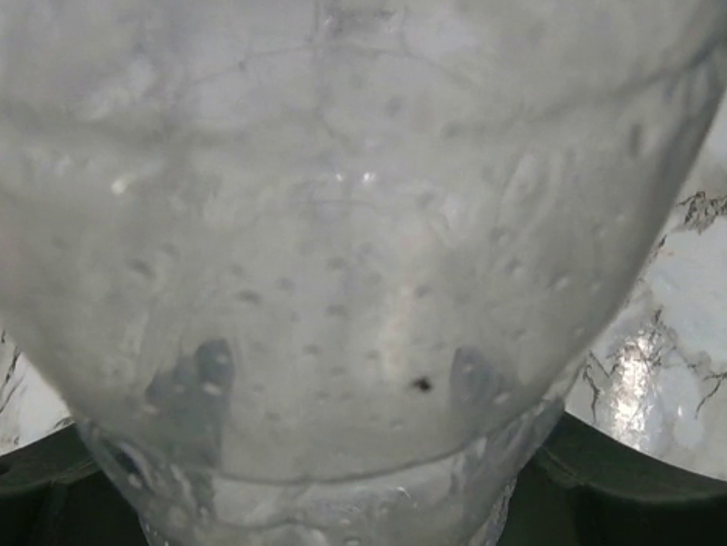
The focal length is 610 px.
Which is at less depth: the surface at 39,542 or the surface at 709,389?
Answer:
surface at 39,542
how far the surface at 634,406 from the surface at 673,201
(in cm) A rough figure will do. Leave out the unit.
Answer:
9
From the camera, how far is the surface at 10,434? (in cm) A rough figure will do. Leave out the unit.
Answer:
22
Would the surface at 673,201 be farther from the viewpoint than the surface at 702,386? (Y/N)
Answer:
Y
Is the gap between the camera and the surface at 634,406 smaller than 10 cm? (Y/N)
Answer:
N
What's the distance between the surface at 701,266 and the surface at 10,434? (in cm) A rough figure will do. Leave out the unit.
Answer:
26
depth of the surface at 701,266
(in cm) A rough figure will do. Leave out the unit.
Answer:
22
